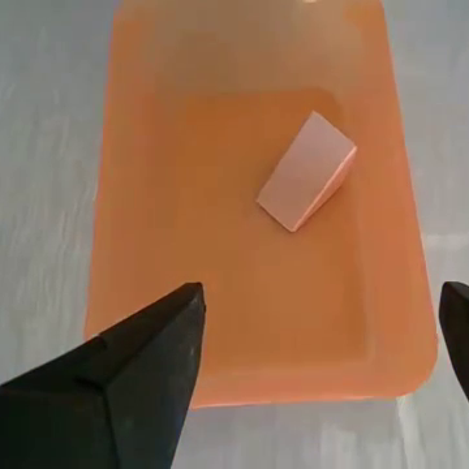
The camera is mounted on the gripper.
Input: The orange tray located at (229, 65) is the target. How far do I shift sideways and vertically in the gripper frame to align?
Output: 39 millimeters to the left, then 61 millimeters up
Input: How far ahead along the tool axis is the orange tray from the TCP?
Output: 163 millimeters
